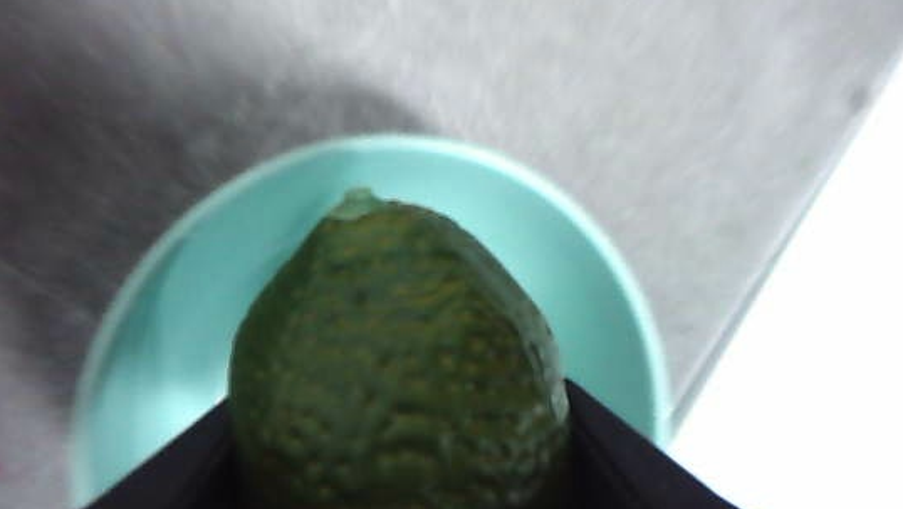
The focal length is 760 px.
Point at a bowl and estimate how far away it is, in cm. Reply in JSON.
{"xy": [156, 358], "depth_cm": 16.3}
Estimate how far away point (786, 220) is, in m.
0.25
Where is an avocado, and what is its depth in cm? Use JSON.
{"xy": [400, 412], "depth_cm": 8.4}
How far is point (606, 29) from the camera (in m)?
0.23
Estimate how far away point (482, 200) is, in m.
0.17
